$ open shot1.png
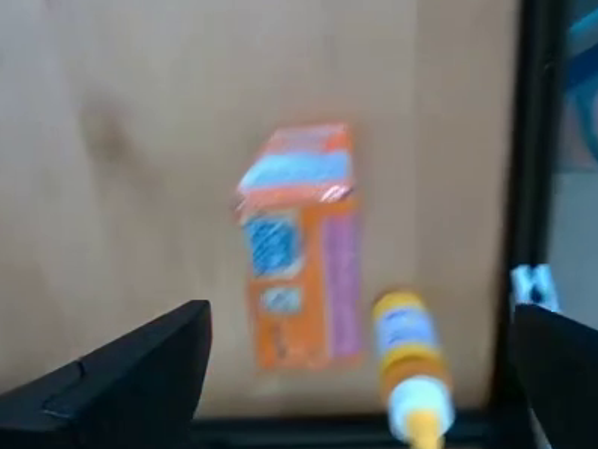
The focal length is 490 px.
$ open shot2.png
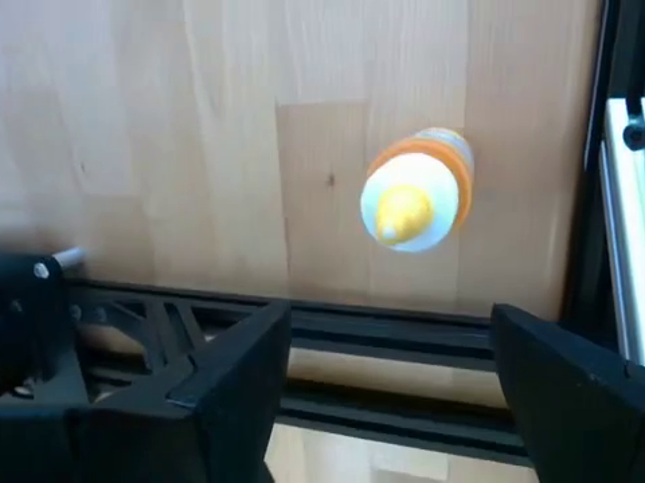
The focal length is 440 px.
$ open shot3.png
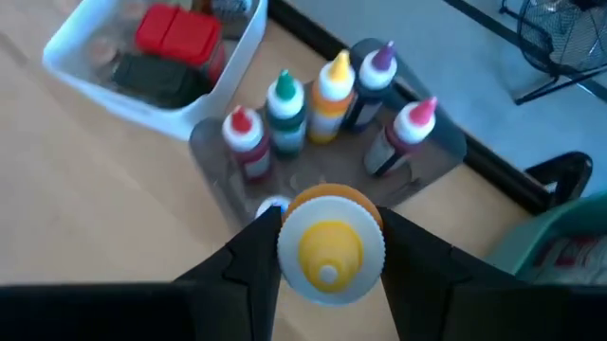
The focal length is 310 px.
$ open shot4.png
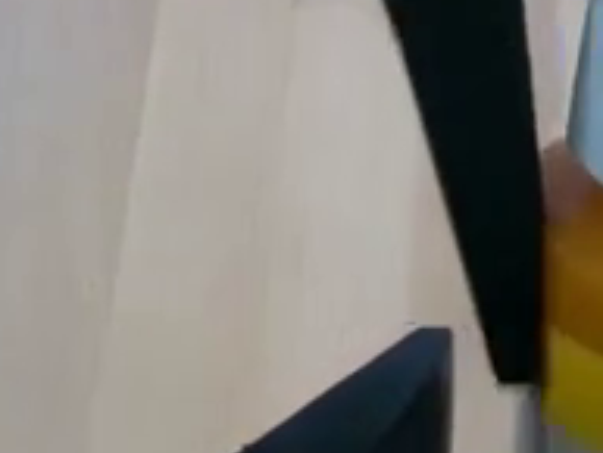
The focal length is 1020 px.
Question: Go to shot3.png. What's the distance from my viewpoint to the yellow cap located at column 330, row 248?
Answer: About 7.4cm

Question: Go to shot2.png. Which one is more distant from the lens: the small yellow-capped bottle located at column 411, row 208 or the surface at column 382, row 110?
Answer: The surface at column 382, row 110

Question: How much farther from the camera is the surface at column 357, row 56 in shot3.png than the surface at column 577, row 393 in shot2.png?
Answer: 20.9cm

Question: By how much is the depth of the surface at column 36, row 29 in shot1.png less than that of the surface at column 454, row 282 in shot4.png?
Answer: 5.7cm

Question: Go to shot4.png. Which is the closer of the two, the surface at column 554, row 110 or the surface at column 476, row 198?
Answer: The surface at column 476, row 198

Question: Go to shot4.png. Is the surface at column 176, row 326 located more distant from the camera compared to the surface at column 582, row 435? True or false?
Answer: True

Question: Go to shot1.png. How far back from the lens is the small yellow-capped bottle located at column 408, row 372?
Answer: About 23.1cm

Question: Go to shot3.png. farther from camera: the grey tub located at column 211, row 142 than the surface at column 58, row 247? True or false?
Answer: False

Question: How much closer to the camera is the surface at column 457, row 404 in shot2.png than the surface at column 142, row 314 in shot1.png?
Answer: 8.0cm

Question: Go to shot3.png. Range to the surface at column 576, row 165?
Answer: About 30.3cm

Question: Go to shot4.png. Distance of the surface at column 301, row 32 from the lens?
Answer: About 36.1cm

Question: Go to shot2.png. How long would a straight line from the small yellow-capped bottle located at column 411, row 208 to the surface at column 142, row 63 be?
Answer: About 19.8cm

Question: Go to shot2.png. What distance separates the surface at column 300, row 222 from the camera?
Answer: About 24.1cm

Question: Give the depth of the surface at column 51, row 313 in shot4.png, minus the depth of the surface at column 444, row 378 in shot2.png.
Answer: 10.3cm

